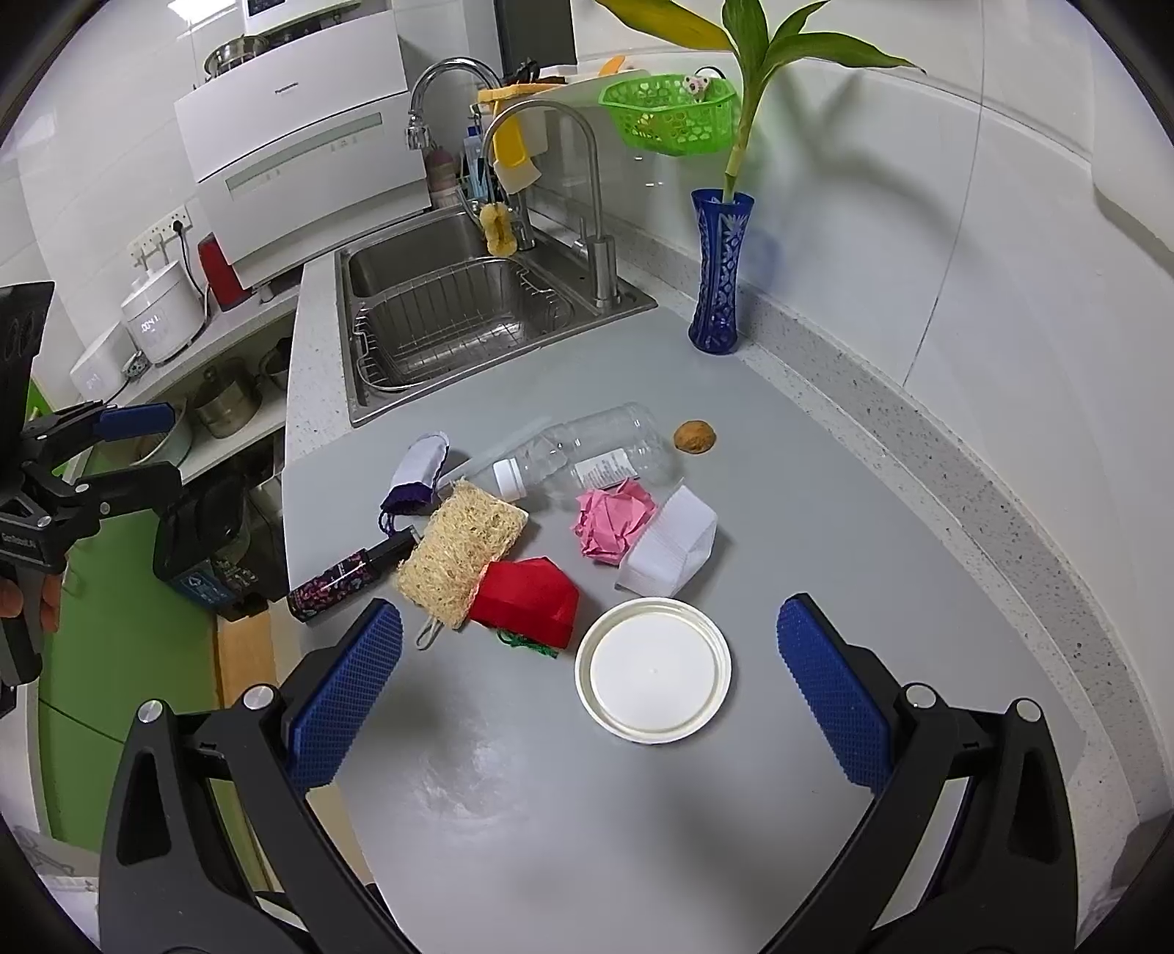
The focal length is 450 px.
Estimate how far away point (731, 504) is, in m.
0.348
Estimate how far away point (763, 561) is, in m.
0.313
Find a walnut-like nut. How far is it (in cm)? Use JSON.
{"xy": [694, 439], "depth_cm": 38.0}
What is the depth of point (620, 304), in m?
0.557
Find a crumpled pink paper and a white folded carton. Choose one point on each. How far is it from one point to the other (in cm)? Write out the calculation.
Crumpled pink paper: pixel (614, 526), depth ~ 30.6 cm
White folded carton: pixel (672, 544), depth ~ 28.5 cm
Gap in the image plane ~ 3.8 cm
Depth gap = 30.6 - 28.5 = 2.1 cm
Distance = sqrt(gap in the image plane**2 + depth gap**2) = sqrt(3.8**2 + 2.1**2) = 4.3 cm
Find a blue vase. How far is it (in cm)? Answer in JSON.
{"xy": [720, 271], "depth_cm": 40.2}
